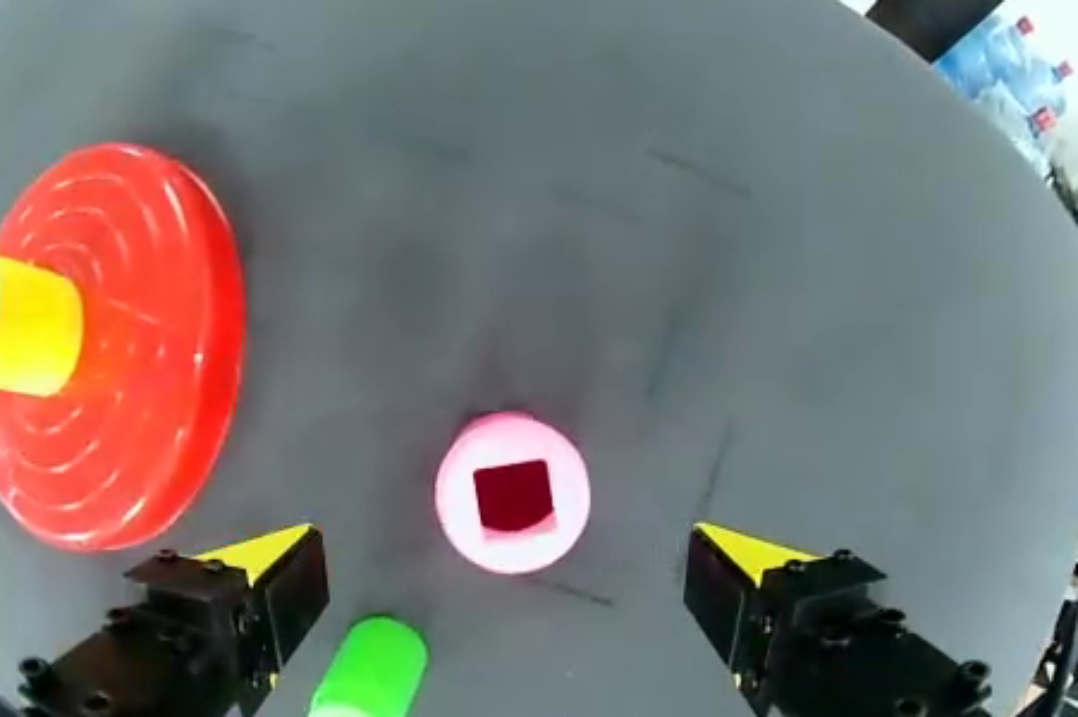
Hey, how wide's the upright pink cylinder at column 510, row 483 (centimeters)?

Just about 3.4cm.

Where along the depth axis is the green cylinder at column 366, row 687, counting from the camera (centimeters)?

Roughly 11.1cm from the viewpoint.

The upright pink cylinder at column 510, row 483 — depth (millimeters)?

About 111mm.

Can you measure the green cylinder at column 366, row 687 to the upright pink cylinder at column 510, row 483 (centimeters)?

Somewhere around 7.3cm.

